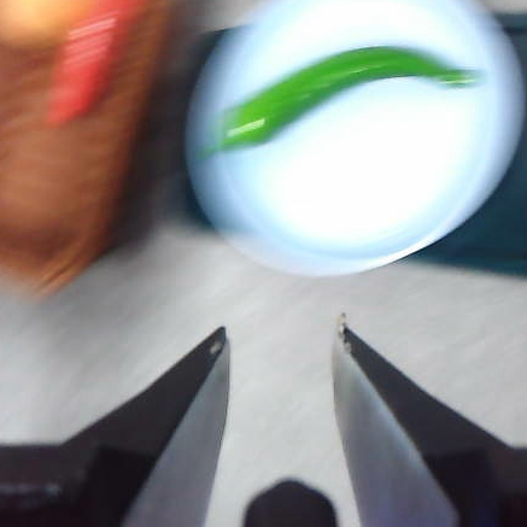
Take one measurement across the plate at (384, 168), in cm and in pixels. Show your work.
True size ≈ 23.3 cm
Edge pixels: (188, 121), (520, 121)
Apparent size = 520 − 188 = 332 px
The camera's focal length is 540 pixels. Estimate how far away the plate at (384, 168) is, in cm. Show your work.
Depth = focal length × true size ÷ apparent size = 540 × 23.3 ÷ 332 = 37.9 cm
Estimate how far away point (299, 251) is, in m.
0.346
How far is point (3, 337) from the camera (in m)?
0.454
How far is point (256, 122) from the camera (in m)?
0.359
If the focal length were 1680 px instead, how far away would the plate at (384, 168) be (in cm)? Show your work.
Depth = focal length × true size ÷ apparent size = 1680 × 23.3 ÷ 332 = 117.9 cm
